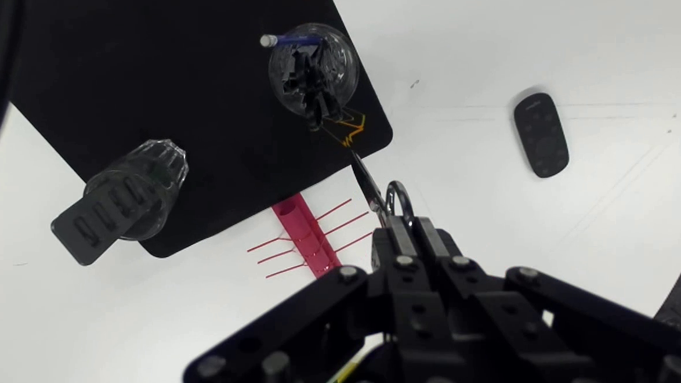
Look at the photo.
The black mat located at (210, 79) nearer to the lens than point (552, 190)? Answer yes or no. Yes.
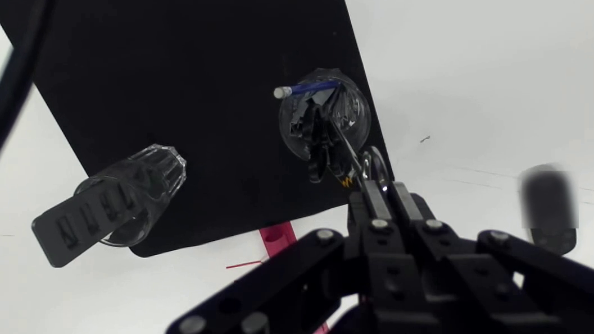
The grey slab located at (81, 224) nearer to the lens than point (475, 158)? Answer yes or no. Yes.
